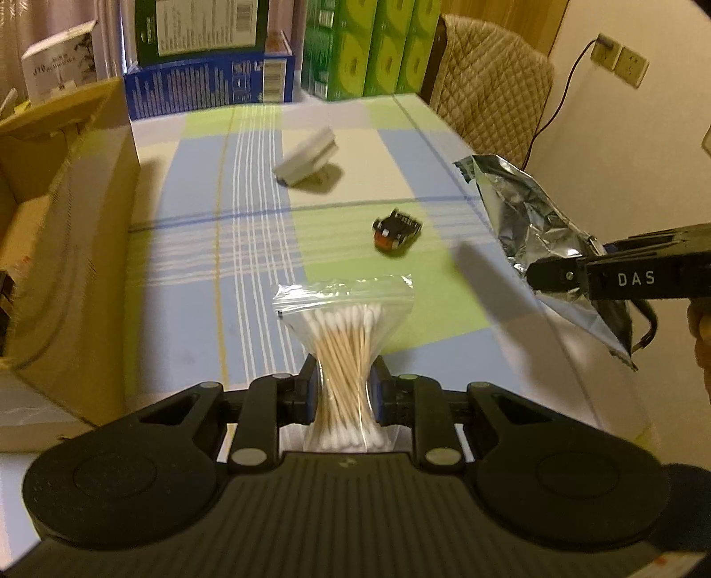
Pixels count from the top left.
* **the silver foil pouch located at (532, 229) vs the small black toy car located at (396, 229) closest:** the silver foil pouch
* **depth at the brown cardboard box located at (75, 243):** 15.1 centimetres
* **the small black toy car located at (396, 229) width (real):** 3.2 centimetres
